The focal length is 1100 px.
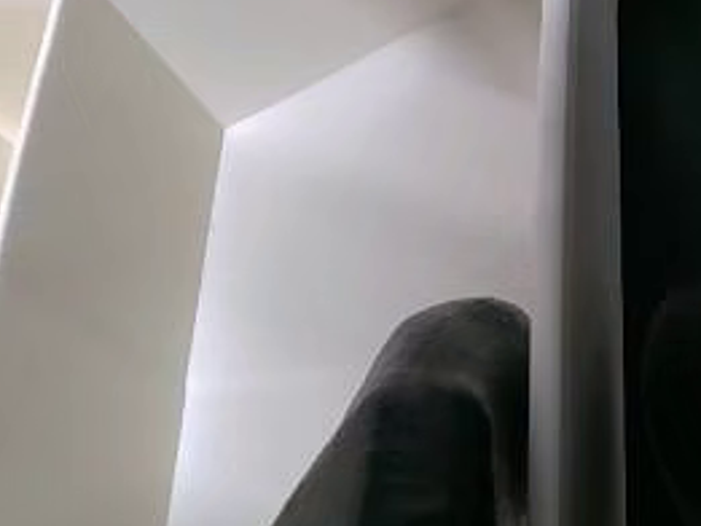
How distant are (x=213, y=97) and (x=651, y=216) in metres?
0.067

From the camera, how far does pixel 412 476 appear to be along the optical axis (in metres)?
0.068

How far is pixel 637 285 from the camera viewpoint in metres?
0.107

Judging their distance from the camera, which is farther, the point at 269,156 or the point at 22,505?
the point at 269,156

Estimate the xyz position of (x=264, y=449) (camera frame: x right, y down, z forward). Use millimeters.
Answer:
(-10, 22, 130)

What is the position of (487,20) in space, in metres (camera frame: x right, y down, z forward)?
(0.017, -0.030, 0.136)

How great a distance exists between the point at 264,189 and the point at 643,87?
0.054 meters

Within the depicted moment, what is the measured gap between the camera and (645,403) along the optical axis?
9.7 centimetres

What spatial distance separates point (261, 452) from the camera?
0.425 ft

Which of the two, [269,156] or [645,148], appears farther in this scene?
[269,156]

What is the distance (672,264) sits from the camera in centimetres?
10.8

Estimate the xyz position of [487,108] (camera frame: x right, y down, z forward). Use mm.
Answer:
(17, -19, 135)

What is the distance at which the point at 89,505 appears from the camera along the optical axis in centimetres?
11.7

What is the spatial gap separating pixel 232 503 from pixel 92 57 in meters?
0.055

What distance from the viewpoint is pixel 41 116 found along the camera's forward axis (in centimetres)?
12.4

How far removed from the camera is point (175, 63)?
0.147 meters

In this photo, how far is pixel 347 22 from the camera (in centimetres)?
13.8

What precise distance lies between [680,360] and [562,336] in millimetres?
15

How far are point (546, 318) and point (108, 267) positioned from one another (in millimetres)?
61
